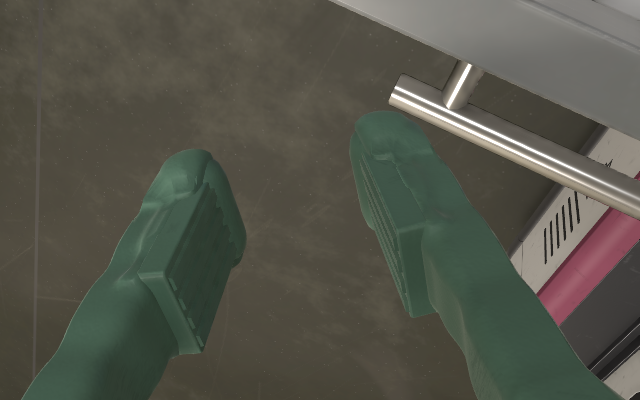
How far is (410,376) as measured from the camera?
3.376ft

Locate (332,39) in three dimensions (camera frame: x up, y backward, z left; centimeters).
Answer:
(20.8, -74.1, -1.6)

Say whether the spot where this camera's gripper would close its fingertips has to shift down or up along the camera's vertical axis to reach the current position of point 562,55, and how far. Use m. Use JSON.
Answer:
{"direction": "up", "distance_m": 0.028}

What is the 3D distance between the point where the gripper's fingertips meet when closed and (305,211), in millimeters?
768

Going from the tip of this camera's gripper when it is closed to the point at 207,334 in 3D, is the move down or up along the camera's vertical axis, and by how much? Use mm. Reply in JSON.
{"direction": "down", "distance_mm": 30}

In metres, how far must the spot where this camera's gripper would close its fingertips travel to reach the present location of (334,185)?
0.72

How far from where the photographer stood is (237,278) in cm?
103.2

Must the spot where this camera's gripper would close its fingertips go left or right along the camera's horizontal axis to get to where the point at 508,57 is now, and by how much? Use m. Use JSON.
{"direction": "right", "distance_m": 0.048}

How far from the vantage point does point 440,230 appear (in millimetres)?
95

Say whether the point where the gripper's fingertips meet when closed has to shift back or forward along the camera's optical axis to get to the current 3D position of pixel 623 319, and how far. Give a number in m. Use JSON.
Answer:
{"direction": "forward", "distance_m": 0.409}

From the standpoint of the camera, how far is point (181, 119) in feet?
2.90

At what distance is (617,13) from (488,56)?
0.04 m

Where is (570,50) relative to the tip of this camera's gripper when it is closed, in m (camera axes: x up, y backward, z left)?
(0.029, 0.014, -0.059)

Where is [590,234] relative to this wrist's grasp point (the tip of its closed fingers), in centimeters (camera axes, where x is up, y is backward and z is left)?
(-3.5, -38.8, -25.4)

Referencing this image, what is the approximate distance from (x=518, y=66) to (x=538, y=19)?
0.01 meters

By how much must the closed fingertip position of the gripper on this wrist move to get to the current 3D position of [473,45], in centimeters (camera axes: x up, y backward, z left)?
(3.1, 0.8, -4.0)

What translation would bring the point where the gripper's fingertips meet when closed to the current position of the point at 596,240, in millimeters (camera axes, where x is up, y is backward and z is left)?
(-40, -383, -257)

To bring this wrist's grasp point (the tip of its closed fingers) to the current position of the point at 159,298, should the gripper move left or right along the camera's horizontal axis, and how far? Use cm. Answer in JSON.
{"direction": "left", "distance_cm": 2.3}

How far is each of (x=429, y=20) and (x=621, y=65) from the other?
4.1cm

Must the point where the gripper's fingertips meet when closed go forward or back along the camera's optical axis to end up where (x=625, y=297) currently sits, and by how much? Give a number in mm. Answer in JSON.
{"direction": "forward", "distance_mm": 396}
